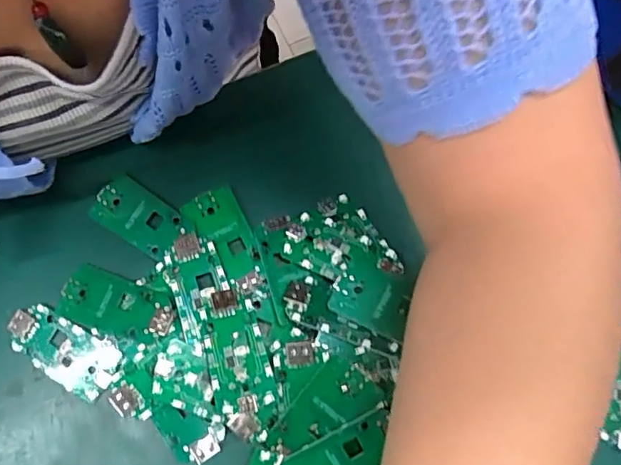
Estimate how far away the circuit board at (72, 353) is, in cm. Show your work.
Edge pixels: (9, 321), (116, 381)
True size ~ 6.6 cm
Size in the image = sqrt((116 - 9)**2 + (381 - 321)**2) = 123 px
Focal length ~ 540 px
Depth = focal length * true size / size in the image = 540 * 6.6 / 123 = 29.0 cm
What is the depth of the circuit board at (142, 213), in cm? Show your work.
Edge pixels: (100, 189), (174, 241)
True size ~ 5.2 cm
Size in the image = sqrt((174 - 100)**2 + (241 - 189)**2) = 90 px
Depth = focal length * true size / size in the image = 540 * 5.2 / 90 = 31.2 cm
